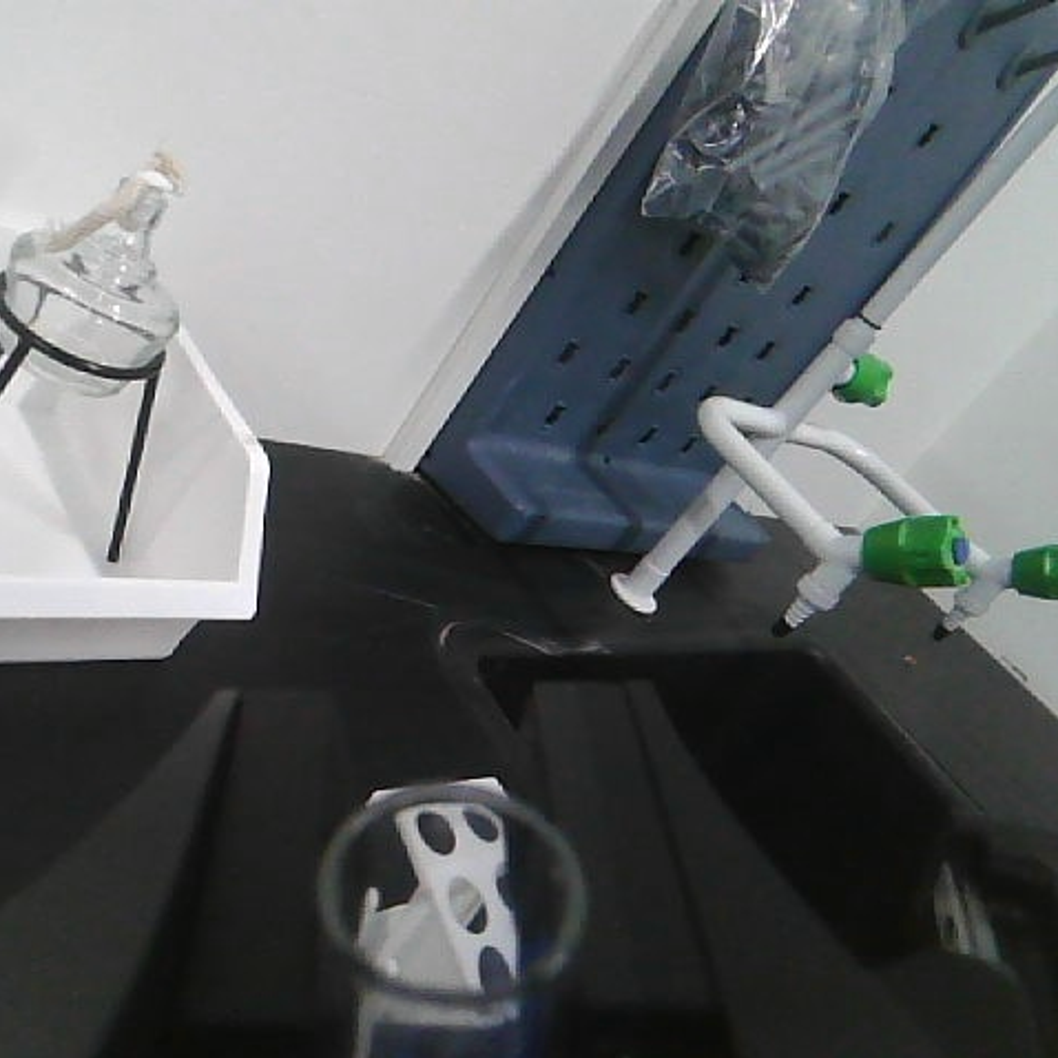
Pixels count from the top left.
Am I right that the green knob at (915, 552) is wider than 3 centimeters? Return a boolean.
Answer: true
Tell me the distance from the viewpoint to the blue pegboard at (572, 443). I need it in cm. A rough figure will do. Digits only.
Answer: 95
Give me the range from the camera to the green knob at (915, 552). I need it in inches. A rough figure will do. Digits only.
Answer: 25
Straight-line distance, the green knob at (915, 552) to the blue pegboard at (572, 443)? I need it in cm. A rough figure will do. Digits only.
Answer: 36
